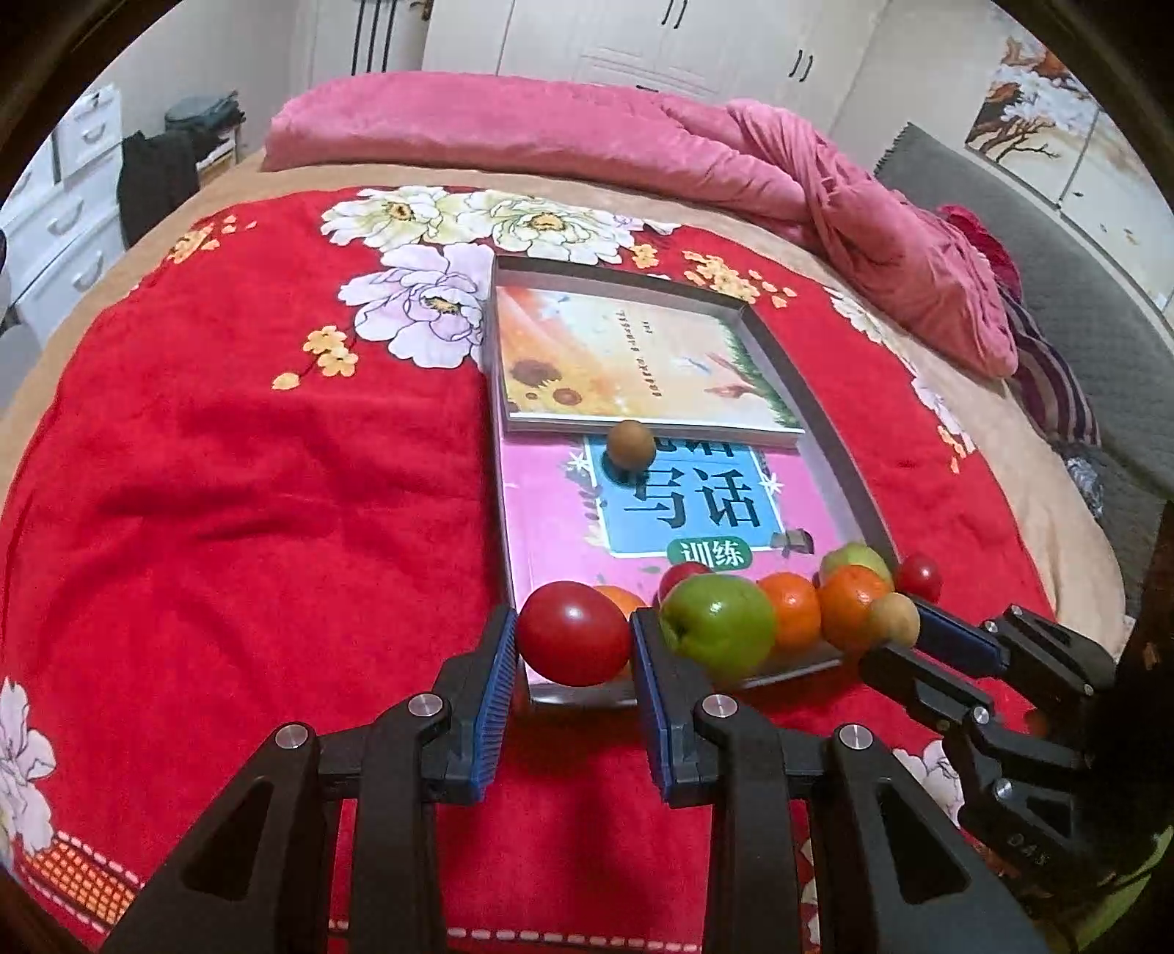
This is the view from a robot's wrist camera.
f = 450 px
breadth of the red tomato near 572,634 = 1.2 in
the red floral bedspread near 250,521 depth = 6.9 in
